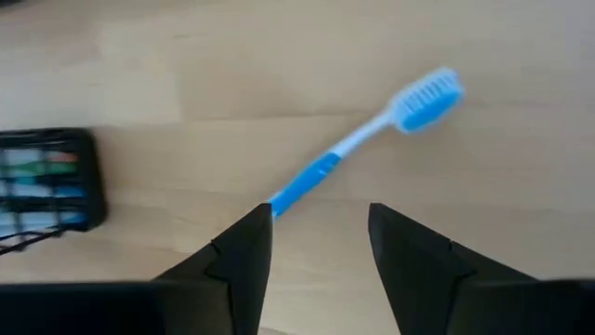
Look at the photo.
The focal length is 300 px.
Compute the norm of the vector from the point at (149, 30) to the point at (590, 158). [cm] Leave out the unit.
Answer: 23.9
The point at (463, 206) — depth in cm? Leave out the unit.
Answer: 14.3
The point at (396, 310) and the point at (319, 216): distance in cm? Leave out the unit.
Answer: 8.8
